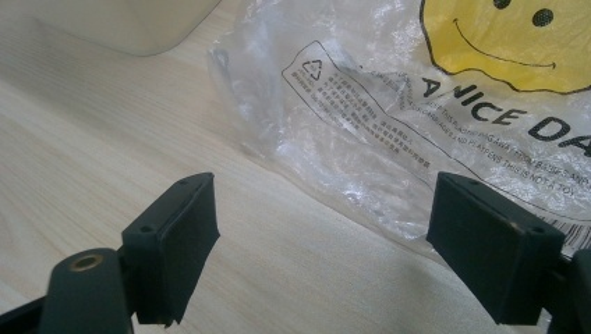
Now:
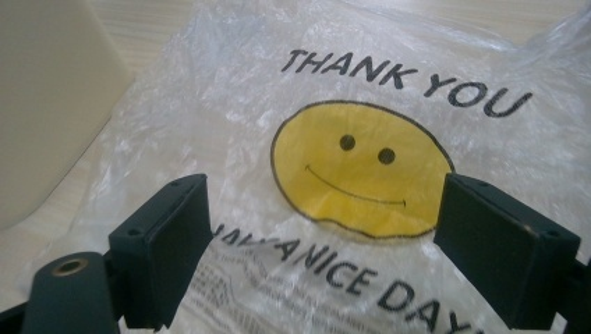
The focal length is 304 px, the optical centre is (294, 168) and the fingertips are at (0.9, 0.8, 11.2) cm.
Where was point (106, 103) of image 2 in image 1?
out of view
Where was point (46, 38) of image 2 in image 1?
out of view
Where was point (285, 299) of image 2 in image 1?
[434, 118]
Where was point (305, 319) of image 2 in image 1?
[452, 138]
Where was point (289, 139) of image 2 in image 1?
out of view
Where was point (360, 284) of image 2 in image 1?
[508, 118]
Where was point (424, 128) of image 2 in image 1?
out of view
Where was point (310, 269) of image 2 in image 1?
[458, 99]
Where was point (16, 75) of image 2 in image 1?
out of view
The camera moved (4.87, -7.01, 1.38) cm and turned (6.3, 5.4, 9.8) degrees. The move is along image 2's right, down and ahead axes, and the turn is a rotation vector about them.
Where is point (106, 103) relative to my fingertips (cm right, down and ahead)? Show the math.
Match in image 1: out of view, so can't triangulate
Depth by eye ≈ 20.8 cm
Right of the camera = (x - centre x) * depth / focal length = (106 - 294) * 20.8 / 304 = -12.9 cm
Down from the camera = (y - centre y) * depth / focal length = (103 - 168) * 20.8 / 304 = -4.4 cm
Offset = (right, down, depth) - fingertips = (-12.9, -4.4, 20.8) - (0.9, 0.8, 11.2) = (-13.8, -5.2, 9.6) cm
Between the fingers? no
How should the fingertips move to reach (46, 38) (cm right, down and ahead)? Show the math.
Match in image 1: out of view, so can't triangulate
Depth by eye ≈ 16.3 cm
Right of the camera ≈ -13.4 cm
Down from the camera ≈ -7.1 cm
Offset = (right, down, depth) - fingertips = (-13.4, -7.1, 16.3) - (0.9, 0.8, 11.2) = (-14.3, -7.9, 5.1) cm
Between the fingers? no
